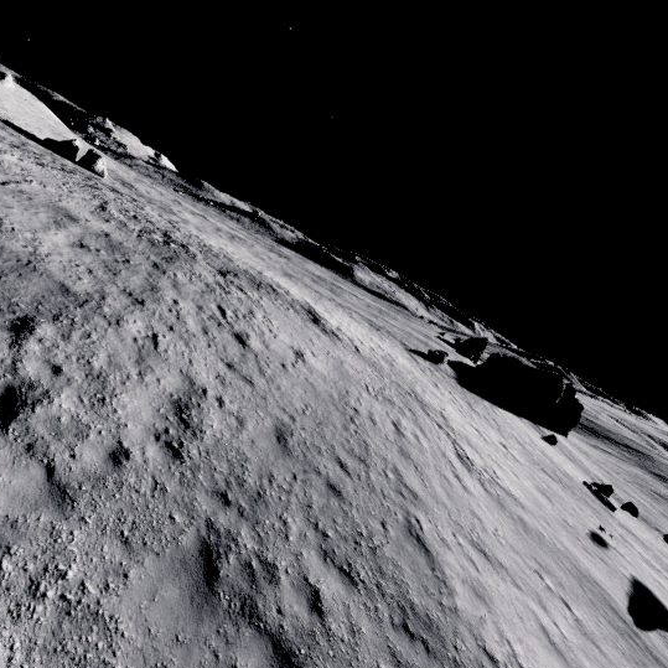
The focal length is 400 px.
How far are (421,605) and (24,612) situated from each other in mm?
6907

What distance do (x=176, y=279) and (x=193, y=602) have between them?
1266cm

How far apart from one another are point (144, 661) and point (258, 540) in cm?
255

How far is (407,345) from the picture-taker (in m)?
42.3

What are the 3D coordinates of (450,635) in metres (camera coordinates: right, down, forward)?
(2.27, 5.90, 8.12)

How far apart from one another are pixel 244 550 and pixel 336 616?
1.89m

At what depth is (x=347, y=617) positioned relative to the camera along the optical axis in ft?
23.0

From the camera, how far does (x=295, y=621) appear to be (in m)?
6.41

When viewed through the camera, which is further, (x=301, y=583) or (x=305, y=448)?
(x=305, y=448)

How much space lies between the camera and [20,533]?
515 centimetres

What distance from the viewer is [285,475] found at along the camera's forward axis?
9.16 metres

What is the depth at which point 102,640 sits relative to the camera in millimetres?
4813

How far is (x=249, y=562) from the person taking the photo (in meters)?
6.81

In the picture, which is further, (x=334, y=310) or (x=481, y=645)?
(x=334, y=310)

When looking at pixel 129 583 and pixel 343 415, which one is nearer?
pixel 129 583

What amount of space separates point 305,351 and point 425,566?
31.8ft

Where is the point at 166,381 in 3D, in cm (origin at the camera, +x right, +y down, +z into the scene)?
(-401, 111, 938)

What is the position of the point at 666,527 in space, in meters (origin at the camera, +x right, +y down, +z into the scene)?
(37.71, 21.91, 47.51)

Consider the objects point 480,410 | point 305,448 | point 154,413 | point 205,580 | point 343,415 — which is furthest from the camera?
point 480,410

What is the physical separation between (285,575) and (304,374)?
8.25m

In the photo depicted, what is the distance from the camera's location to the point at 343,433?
498 inches

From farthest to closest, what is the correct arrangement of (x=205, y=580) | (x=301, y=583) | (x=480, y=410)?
(x=480, y=410)
(x=301, y=583)
(x=205, y=580)

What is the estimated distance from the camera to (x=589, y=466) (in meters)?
52.3
